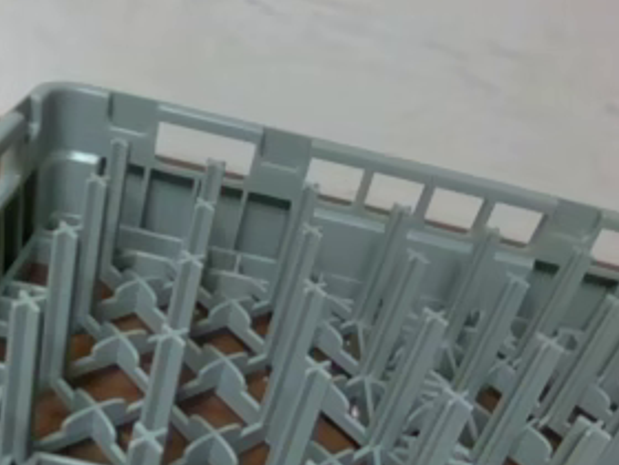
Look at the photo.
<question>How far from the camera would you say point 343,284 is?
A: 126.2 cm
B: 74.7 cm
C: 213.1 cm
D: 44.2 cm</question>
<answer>D</answer>
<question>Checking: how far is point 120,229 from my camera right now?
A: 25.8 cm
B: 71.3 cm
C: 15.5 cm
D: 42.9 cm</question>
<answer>D</answer>
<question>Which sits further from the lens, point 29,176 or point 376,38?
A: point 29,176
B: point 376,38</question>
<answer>B</answer>
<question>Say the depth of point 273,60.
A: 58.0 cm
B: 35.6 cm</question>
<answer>A</answer>
